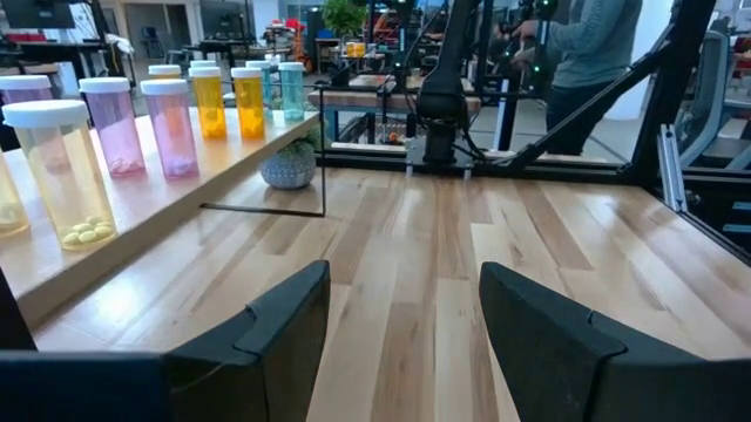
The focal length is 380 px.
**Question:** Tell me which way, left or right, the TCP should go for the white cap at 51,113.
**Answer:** left

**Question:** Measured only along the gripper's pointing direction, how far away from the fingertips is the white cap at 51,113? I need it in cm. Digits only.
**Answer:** 6.4

